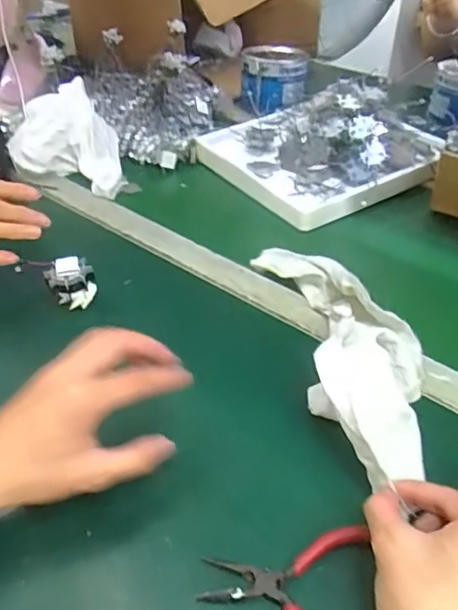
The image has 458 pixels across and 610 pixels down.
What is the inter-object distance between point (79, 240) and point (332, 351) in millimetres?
349

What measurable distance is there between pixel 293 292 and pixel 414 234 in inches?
7.90

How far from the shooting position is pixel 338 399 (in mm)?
362

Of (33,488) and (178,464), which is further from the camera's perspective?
(178,464)

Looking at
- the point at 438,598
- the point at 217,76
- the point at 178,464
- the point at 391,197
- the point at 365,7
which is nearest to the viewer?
the point at 438,598

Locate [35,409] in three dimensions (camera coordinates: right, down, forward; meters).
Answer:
(-0.120, 0.065, 0.334)

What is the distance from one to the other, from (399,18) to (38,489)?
1935 millimetres

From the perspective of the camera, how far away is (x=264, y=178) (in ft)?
2.349

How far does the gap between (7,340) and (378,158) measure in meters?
0.495

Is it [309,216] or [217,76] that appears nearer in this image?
[309,216]

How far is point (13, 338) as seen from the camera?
57.2cm

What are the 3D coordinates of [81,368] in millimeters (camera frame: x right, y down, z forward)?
(-94, 41, 345)

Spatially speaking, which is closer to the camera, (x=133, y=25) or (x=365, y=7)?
(x=133, y=25)

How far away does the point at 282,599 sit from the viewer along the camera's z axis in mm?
318

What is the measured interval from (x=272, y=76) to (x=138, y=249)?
44.6 cm

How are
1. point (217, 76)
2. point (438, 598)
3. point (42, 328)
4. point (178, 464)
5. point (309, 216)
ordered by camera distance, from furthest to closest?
point (217, 76)
point (309, 216)
point (42, 328)
point (178, 464)
point (438, 598)

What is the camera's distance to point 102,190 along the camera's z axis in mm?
700

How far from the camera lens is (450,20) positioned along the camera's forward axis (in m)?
0.972

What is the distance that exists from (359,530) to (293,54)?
796 mm

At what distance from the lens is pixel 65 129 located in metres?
0.730

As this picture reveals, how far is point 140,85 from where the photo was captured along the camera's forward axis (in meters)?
0.908

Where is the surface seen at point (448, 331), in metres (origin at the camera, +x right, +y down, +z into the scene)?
(0.224, 0.028, 0.555)

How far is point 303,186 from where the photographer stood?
692mm
